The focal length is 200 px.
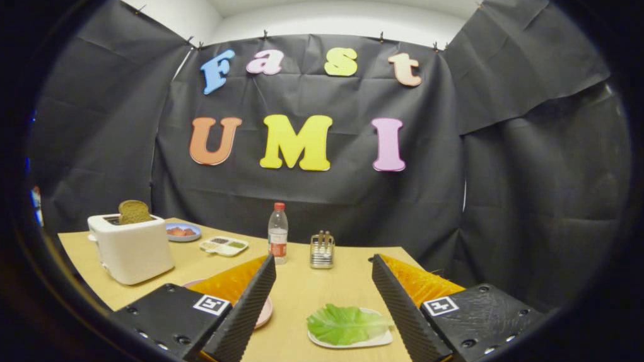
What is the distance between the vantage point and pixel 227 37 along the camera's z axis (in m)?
1.040

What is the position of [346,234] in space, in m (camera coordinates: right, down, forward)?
(0.119, 0.306, 0.976)

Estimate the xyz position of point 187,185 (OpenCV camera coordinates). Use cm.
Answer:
(-76.5, 4.3, 96.5)

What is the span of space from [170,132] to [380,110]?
1.249 metres

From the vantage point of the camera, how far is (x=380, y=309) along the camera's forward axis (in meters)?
0.342

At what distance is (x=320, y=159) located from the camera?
996mm

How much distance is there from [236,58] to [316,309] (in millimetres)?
1519

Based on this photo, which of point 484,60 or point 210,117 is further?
point 210,117

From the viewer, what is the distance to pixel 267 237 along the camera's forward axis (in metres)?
0.972

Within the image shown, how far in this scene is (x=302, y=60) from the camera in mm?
1001

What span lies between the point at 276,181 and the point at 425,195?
75.7 cm

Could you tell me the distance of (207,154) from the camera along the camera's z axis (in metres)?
0.996

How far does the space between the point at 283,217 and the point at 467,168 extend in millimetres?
947

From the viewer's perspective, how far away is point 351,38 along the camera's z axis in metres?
0.982

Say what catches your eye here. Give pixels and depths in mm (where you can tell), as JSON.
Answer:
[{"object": "bread slice", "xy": [134, 212]}, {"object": "rack", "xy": [322, 250], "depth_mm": 615}, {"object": "bottle", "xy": [277, 232], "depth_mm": 599}, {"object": "leafy greens", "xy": [345, 324]}, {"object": "toaster", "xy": [130, 248]}, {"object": "pink plate", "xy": [265, 311]}]

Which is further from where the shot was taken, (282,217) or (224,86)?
(224,86)

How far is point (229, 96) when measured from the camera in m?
1.020
